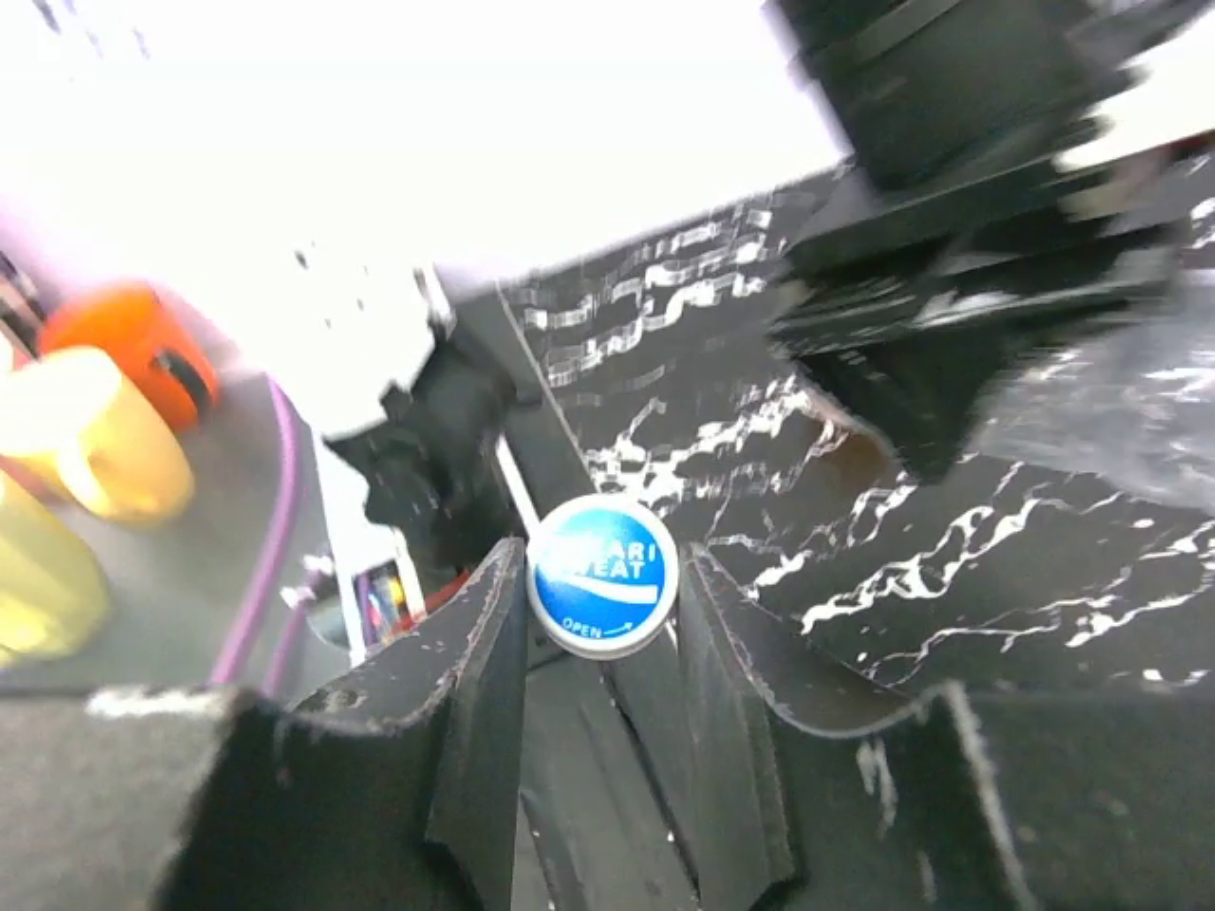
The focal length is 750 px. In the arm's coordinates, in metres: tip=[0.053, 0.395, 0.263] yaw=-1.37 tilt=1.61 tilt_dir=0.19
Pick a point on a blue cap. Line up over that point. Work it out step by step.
Blue cap: at (600, 551)
Going straight down, the gripper lands at: (606, 560)
Gap right in the image ~ 0.001 m
Gap up in the image ~ -0.005 m
Image right, in the arm's axes = (cos(yaw), sin(yaw)) = (cos(-1.37), sin(-1.37)) = (0.199, -0.980)
Image up, in the arm's axes = (-sin(yaw), cos(yaw)) = (0.980, 0.199)
Move = gap right * image right + gap up * image up = 0.001 * (0.199, -0.980) + (-0.005) * (0.980, 0.199) = (-0.005, -0.002) m
New position = tip + move = (0.053, 0.395) + (-0.005, -0.002) = (0.048, 0.393) m
Distance to move = sqrt((-0.005)**2 + (-0.002)**2) = 0.005 m
Lined up before the move (within 0.02 m)? 0.005 < 0.02, so yes
